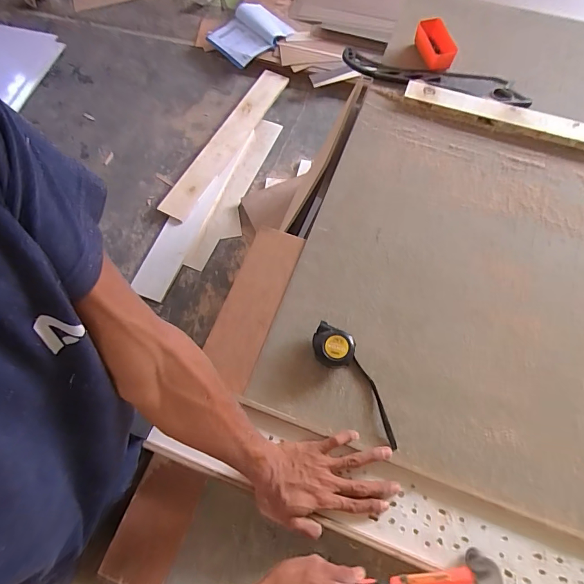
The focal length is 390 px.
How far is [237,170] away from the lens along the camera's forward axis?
1.666 m

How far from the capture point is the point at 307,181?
1599 millimetres

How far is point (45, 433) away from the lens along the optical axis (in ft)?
1.030

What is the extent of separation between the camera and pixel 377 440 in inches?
22.12

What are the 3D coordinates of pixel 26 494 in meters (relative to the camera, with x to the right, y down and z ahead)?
(-0.176, 0.135, 0.260)

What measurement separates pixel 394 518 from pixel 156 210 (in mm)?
1431

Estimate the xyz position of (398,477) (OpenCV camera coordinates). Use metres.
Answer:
(0.146, 0.254, 0.535)

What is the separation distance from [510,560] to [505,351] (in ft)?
0.931

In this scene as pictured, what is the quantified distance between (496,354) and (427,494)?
241 millimetres

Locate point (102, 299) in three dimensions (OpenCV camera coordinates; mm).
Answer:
(-140, 5, 288)

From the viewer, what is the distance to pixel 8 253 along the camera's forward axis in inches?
8.84

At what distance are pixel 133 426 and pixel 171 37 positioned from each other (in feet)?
6.719

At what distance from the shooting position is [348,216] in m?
0.715

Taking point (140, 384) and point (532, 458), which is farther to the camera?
point (532, 458)

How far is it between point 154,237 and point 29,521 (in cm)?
141.0

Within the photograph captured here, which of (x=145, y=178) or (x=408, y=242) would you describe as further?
(x=145, y=178)

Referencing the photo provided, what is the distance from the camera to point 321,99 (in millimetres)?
1848

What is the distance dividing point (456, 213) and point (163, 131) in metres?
1.488

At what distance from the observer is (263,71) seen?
183.1 cm

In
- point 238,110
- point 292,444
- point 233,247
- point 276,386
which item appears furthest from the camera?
point 238,110

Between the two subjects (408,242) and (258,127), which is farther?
(258,127)

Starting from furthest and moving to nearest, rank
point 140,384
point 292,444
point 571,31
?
point 571,31
point 292,444
point 140,384

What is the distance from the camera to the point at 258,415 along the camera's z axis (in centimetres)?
56.7
